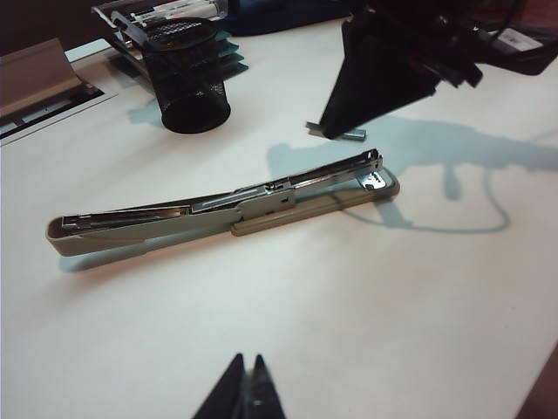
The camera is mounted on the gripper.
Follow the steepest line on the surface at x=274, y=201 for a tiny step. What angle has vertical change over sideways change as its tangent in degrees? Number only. 88
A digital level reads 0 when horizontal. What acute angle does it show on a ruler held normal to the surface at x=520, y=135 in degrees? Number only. 90
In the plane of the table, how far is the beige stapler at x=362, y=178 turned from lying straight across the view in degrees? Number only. 16
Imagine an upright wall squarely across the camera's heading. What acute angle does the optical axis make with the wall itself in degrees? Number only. 45
